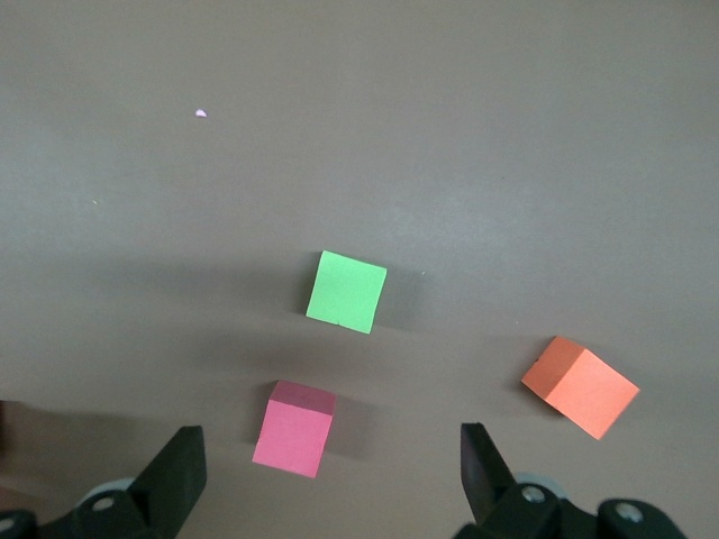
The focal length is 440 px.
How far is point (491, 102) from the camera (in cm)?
42.6
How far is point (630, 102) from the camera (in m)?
0.423
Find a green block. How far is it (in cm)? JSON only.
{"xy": [348, 285], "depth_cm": 37.7}
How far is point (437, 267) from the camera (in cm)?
43.5
